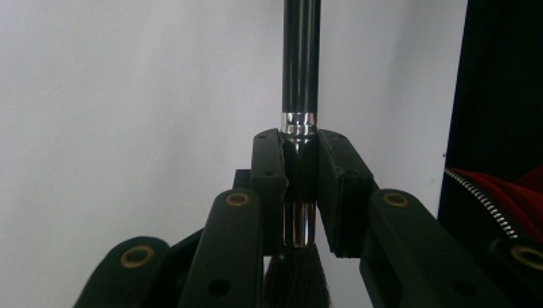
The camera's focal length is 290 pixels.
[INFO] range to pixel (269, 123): 18 centimetres
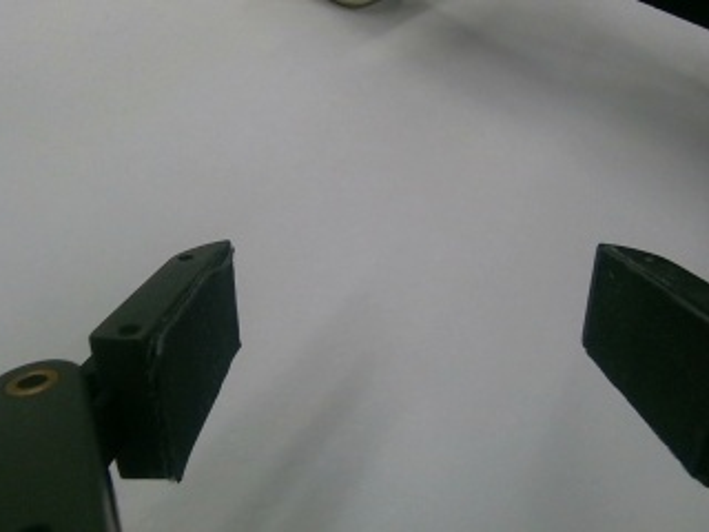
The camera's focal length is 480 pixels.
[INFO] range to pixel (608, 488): 17 centimetres
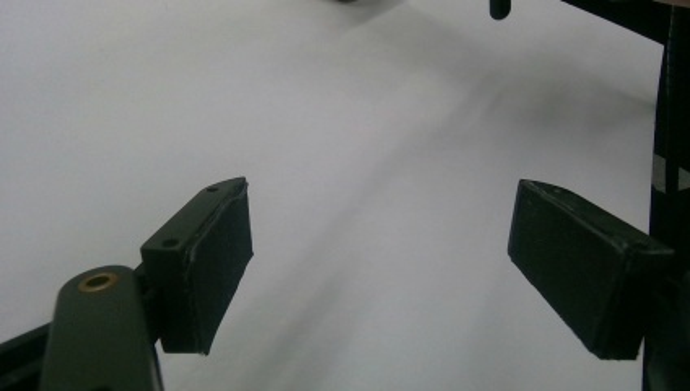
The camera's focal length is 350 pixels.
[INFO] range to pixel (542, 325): 18 centimetres
